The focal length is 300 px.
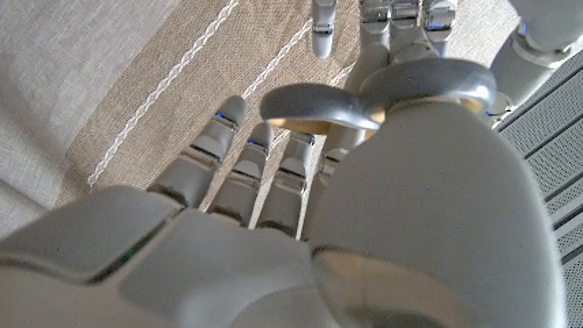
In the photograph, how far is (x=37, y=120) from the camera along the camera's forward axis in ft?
1.72

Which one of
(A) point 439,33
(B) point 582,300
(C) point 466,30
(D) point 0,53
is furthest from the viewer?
(B) point 582,300

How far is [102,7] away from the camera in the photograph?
460mm

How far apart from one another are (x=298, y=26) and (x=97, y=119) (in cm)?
36.8

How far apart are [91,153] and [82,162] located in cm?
2.6

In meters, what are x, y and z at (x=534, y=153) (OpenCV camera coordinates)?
(1.054, -0.044, 1.213)

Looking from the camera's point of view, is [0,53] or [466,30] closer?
[0,53]

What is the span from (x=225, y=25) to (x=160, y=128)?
0.688 feet

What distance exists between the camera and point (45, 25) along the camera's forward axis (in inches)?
18.08

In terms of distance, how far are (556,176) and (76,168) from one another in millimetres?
1540

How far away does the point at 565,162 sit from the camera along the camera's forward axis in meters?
1.12

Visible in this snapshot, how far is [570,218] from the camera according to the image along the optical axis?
101.8 centimetres

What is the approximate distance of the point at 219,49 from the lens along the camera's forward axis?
518 mm

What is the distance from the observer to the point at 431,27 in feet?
0.61

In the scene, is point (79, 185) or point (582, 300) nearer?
point (79, 185)

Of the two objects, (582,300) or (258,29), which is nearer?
(258,29)

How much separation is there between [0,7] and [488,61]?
0.82 m

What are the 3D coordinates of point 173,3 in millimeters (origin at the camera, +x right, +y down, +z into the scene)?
(-175, -225, 472)

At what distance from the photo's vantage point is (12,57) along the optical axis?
474 millimetres

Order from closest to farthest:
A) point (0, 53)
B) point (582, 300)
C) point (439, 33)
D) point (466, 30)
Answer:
1. point (439, 33)
2. point (0, 53)
3. point (466, 30)
4. point (582, 300)

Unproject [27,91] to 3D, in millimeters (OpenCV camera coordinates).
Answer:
(-397, -103, 500)

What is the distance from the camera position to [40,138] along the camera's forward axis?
54.4 centimetres

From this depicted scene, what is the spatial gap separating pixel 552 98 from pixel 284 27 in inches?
56.52
